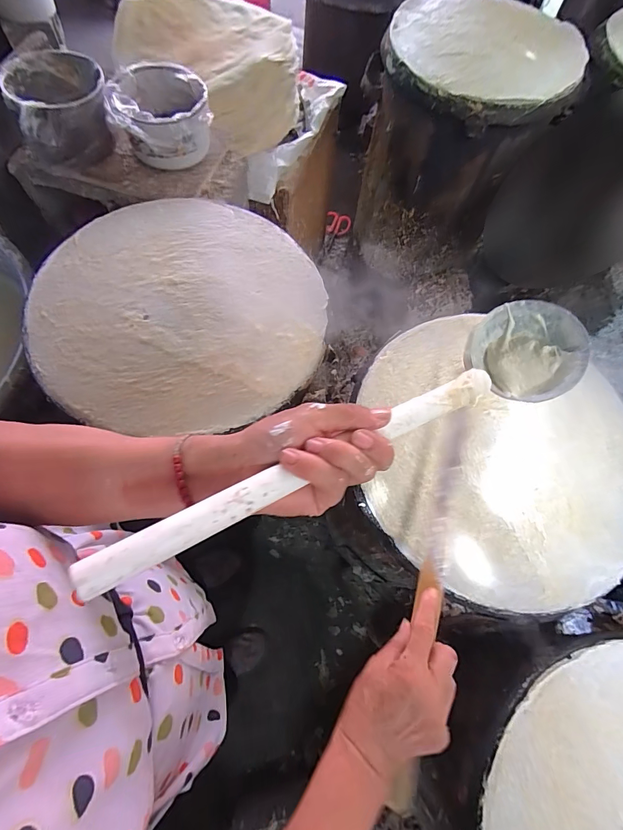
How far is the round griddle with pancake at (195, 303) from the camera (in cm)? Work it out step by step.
Opposite edges: (24, 318), (327, 318)
Physical size ≈ 40.7 cm
Size in the image = 327 − 24 = 303 px
Focal length ≈ 390 px
Distance from the camera = focal length × physical size / size in the image = 390 × 40.7 / 303 = 52.4 cm
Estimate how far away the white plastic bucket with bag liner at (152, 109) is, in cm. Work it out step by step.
Opposite edges: (162, 62), (162, 170)
Physical size ≈ 18.0 cm
Size in the image = 170 − 62 = 108 px
Distance from the camera = focal length × physical size / size in the image = 390 × 18.0 / 108 = 65.0 cm
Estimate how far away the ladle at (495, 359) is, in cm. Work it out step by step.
Opposite edges: (82, 601), (564, 308)
Physical size ≈ 38.4 cm
Size in the image = √((564 − 82)² + (601 − 308)²) = 564 px
Distance from the camera = focal length × physical size / size in the image = 390 × 38.4 / 564 = 26.6 cm
